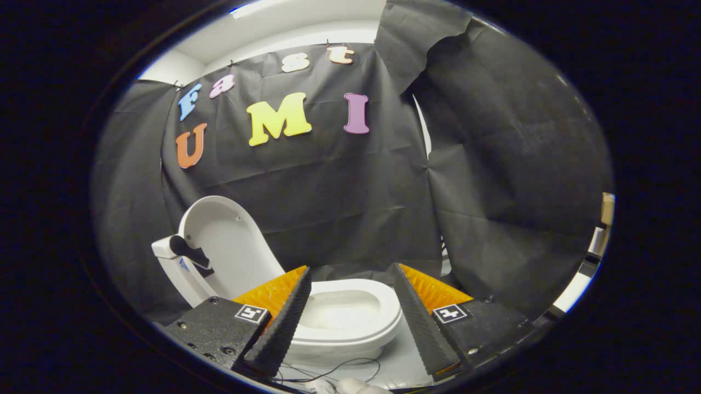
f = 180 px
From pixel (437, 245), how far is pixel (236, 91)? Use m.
about 1.803 metres
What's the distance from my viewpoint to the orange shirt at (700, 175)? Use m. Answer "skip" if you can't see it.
skip
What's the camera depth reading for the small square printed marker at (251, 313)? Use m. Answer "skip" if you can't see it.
about 0.062 metres
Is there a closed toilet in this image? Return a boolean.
false
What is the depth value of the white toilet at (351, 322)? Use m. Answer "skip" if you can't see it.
about 0.424 metres
